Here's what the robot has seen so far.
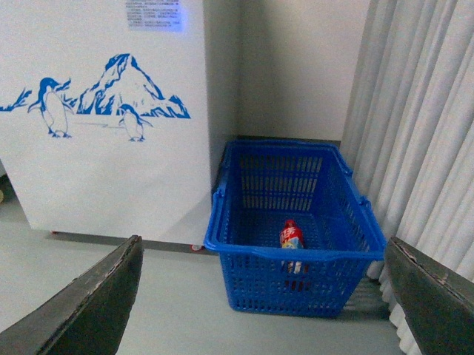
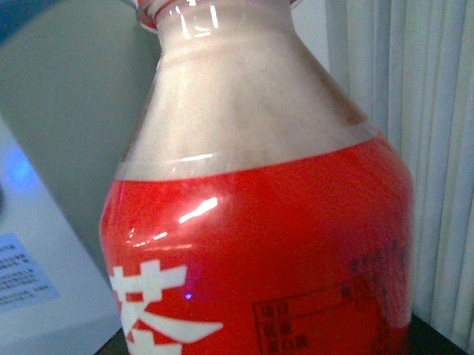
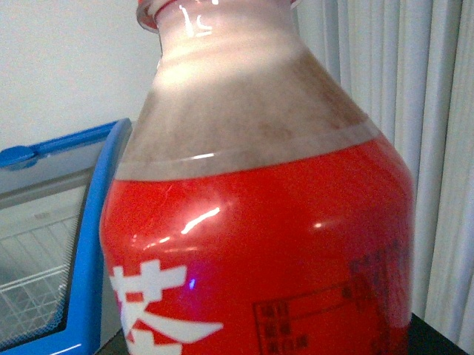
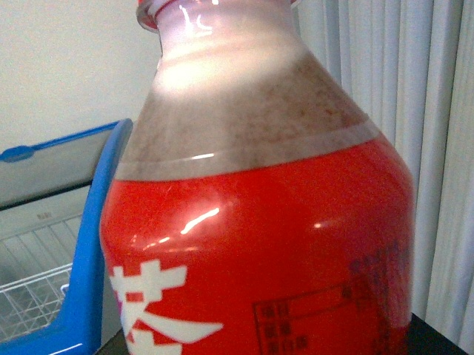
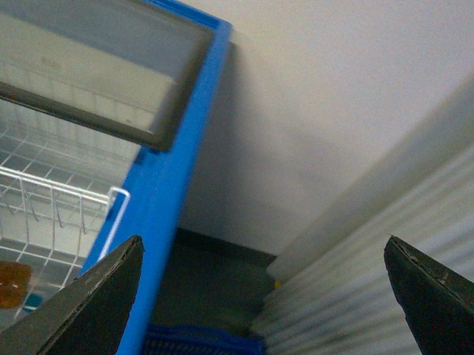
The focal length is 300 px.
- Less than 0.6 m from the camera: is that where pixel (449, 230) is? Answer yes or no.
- Yes.
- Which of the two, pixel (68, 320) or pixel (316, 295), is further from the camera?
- Pixel (316, 295).
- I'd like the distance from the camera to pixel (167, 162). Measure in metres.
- 0.294 m.
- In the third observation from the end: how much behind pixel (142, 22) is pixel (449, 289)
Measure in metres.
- 0.327 m.
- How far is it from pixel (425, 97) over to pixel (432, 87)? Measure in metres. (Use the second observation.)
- 0.021 m.
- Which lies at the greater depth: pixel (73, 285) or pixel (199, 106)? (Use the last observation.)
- Pixel (199, 106).
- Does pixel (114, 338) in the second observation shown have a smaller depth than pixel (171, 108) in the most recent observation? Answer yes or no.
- Yes.
